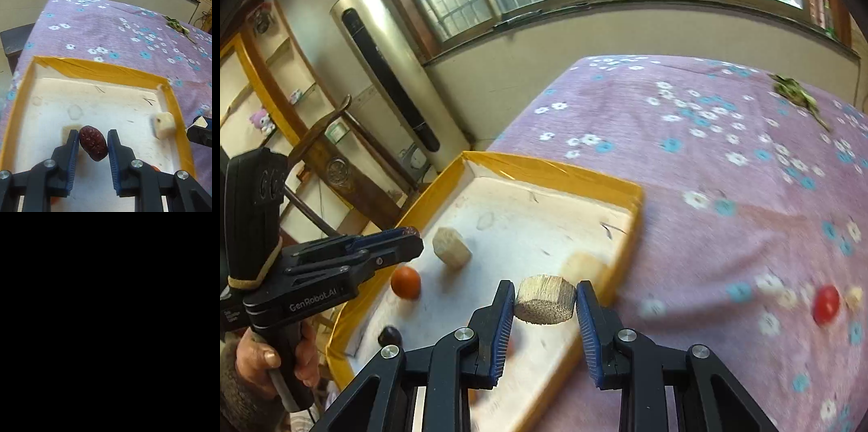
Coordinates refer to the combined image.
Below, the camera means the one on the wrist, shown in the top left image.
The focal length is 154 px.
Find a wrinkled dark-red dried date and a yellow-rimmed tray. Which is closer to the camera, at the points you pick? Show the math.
Wrinkled dark-red dried date: at (93, 143), depth ≈ 11.3 cm
Yellow-rimmed tray: at (94, 68), depth ≈ 23.3 cm
Depths: 11.3 < 23.3
Closer to the camera: wrinkled dark-red dried date
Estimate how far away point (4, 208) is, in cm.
4.5
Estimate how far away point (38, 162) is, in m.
0.16
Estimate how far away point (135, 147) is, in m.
0.20
